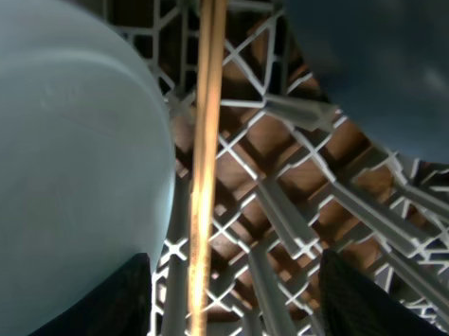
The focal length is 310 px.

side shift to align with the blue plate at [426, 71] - Right by 6.5 cm
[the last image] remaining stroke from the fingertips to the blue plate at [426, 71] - 3.6 cm
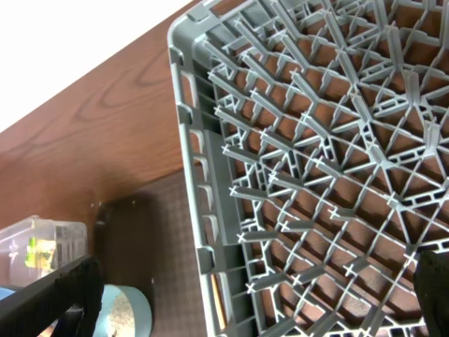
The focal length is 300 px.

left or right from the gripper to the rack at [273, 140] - Right
